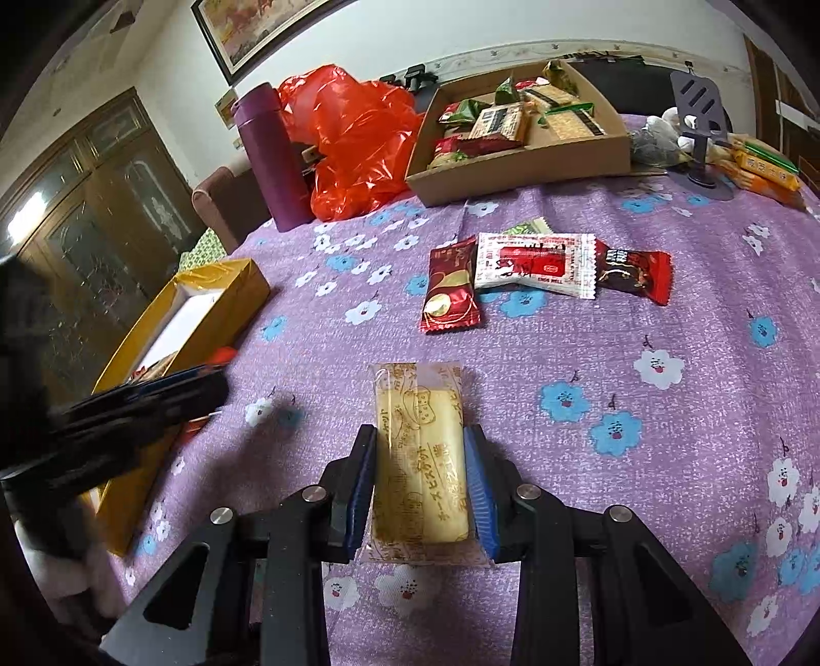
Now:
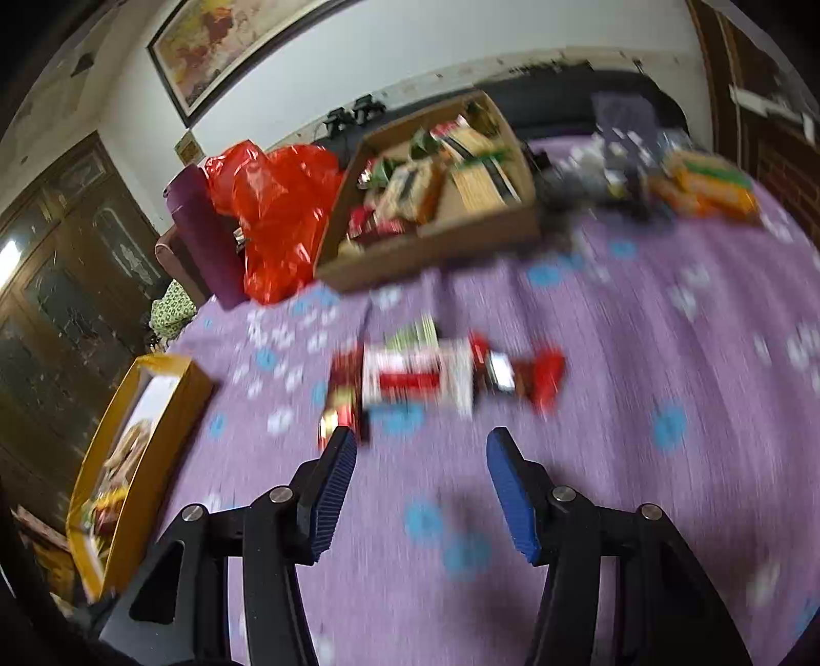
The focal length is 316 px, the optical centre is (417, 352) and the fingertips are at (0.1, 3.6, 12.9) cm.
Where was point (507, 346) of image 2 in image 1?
[617, 248]
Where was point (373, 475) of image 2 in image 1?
[495, 355]
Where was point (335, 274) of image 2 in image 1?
[432, 178]
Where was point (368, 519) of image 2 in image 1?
[492, 399]
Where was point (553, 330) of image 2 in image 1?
[655, 243]
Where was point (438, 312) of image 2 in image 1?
[545, 216]
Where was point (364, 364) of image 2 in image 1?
[479, 250]
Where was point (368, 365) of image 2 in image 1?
[484, 250]
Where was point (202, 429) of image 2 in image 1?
[253, 332]
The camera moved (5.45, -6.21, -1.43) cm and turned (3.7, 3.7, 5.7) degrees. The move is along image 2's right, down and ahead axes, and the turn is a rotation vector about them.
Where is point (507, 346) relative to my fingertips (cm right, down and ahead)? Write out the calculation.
In image 1: (617, 248)
Lens distortion: too large to triangulate
Depth by eye: about 19.3 cm
Right of the camera = (x - centre x) * depth / focal length = (507 - 417) * 19.3 / 316 = 5.5 cm
Down from the camera = (y - centre y) * depth / focal length = (346 - 352) * 19.3 / 316 = -0.4 cm
From the fingertips = (right, down, depth) - fingertips = (5.5, -0.4, 19.3) - (0.1, 3.6, 12.9) = (5.4, -4.0, 6.4) cm
Is that point where the fingertips would close? no
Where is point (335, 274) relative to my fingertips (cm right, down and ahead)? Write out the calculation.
In image 1: (432, 178)
Lens distortion: too large to triangulate
Depth by eye: about 27.2 cm
Right of the camera: about -7.4 cm
Down from the camera: about -7.0 cm
From the fingertips = (right, down, depth) - fingertips = (-7.4, -7.0, 27.2) - (0.1, 3.6, 12.9) = (-7.5, -10.6, 14.3) cm
Is that point where the fingertips would close? no
